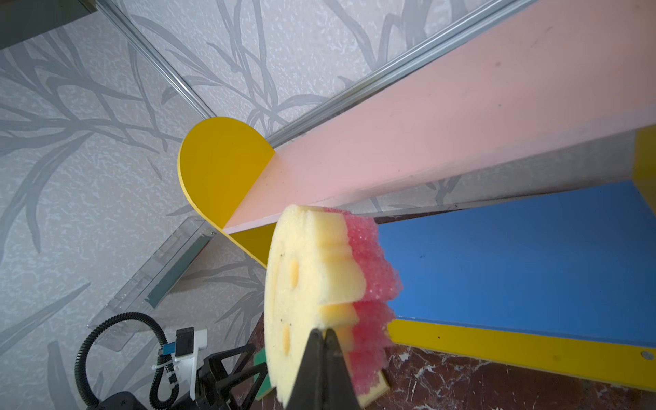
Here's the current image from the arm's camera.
Tell me the distance from the viewpoint to pixel (65,167). Answer: 59.4 cm.
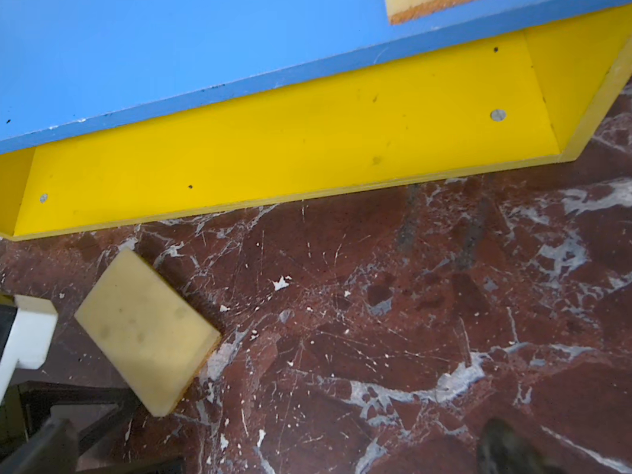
Tell me the distance from the viewpoint to pixel (117,42). Answer: 23.0 cm.
